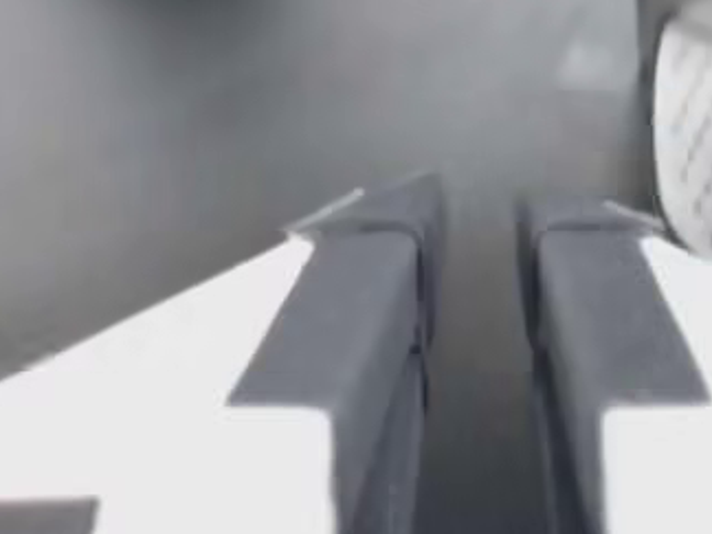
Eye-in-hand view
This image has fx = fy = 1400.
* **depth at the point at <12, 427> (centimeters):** 7.2
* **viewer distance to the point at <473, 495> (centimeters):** 42.7
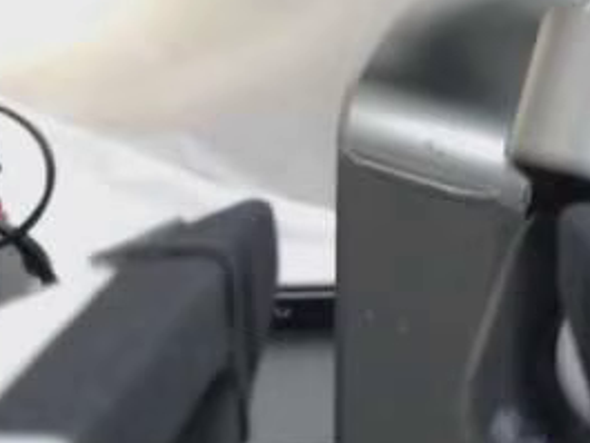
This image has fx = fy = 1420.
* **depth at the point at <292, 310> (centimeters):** 83.9
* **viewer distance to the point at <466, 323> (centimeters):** 38.3
